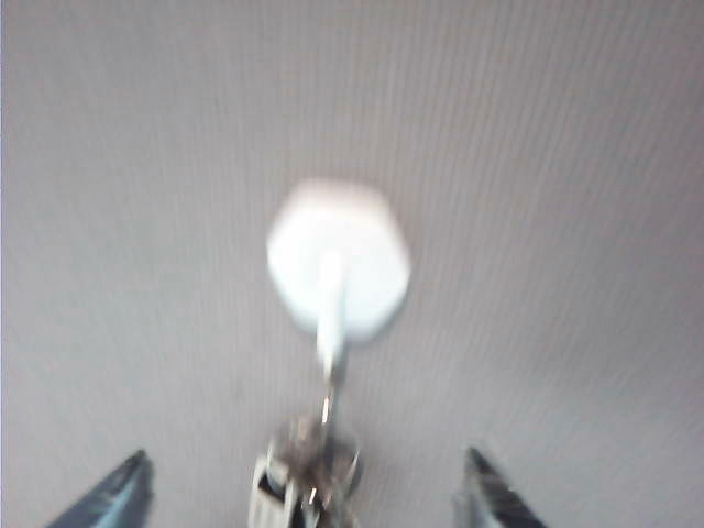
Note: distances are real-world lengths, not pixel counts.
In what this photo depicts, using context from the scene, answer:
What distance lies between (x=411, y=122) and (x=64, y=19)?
0.074 metres

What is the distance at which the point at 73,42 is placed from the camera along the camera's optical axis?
104 millimetres

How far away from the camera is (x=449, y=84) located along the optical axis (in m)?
0.090

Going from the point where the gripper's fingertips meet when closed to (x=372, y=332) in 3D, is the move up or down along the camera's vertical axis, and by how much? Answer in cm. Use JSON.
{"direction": "up", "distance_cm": 2.1}

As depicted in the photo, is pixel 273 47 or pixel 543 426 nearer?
pixel 273 47

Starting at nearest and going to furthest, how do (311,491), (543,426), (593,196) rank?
(593,196)
(543,426)
(311,491)

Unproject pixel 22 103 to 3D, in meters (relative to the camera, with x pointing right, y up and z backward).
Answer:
(-0.076, 0.036, -0.114)

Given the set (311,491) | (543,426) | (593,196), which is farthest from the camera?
(311,491)

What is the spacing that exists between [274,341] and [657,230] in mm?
88

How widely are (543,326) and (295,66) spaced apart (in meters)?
0.073

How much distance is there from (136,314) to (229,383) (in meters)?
0.031

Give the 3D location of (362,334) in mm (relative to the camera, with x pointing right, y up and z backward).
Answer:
(1, -17, -119)

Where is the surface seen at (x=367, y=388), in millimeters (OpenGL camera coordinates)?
(2, -32, -127)

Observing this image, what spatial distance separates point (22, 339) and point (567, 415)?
15.3 cm

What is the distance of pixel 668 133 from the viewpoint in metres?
0.085

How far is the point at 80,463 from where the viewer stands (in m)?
0.172

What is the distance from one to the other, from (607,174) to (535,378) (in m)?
0.049

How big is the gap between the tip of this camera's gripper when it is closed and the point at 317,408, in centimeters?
3.9

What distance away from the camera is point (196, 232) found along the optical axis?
0.118 metres

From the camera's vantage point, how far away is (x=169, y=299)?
13.0 cm

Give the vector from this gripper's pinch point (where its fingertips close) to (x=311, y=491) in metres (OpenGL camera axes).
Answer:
(-0.004, -0.027, -0.044)

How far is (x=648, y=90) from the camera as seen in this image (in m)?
0.083

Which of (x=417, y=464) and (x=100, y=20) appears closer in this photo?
(x=100, y=20)

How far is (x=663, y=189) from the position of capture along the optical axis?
8.9 cm

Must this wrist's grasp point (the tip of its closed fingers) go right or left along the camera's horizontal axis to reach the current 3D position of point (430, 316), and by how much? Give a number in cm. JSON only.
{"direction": "right", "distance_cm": 2.5}

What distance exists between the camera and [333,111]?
9.7 centimetres
